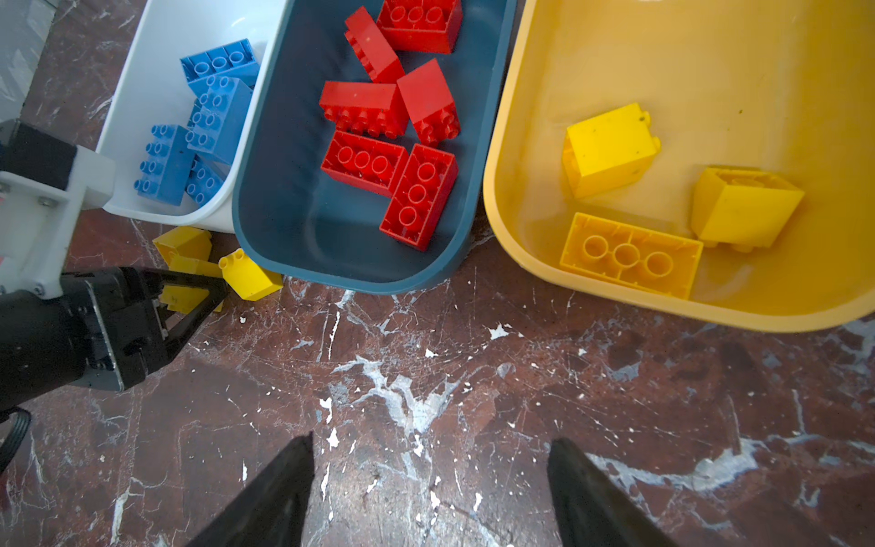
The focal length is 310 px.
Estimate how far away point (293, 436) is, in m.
0.24
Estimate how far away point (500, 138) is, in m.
0.16
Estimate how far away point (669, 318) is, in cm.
18.3
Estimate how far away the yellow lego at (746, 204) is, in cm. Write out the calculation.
Physical span ≈ 4.4 cm
Edges: (740, 251), (752, 170)
Span in the image = √((752 − 740)² + (251 − 170)²) = 82 px
Distance = focal length × physical span / span in the image = 310 × 4.4 / 82 = 16.6 cm
